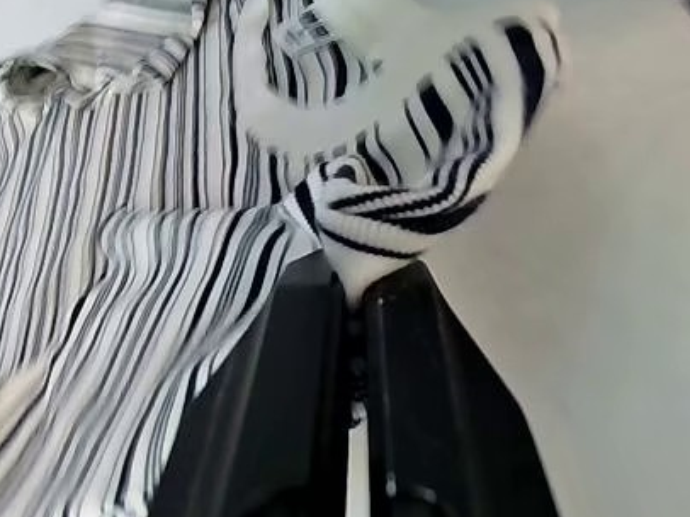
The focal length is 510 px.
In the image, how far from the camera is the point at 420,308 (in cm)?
6.8

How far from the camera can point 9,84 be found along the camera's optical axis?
0.291 metres

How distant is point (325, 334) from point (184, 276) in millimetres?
99

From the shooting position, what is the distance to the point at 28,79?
0.287 meters

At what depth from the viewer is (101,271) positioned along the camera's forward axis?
0.602 ft

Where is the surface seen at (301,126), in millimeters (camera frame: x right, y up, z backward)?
(-14, 42, -162)

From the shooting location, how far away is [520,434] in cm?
6.0

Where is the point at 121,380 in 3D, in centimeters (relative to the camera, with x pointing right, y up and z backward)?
(-6.2, -3.4, -14.9)

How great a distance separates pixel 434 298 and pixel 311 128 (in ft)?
0.338

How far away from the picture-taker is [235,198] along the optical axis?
0.165m

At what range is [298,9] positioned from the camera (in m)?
0.187

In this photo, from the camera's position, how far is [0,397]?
0.184 meters

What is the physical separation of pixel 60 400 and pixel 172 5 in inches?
7.08

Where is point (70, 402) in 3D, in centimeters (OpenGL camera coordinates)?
(-7.9, -4.1, -15.7)

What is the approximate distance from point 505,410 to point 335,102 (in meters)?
0.119

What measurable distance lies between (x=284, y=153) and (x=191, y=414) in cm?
11.1

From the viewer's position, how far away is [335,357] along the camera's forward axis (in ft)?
0.209

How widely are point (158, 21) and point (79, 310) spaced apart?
0.145 metres
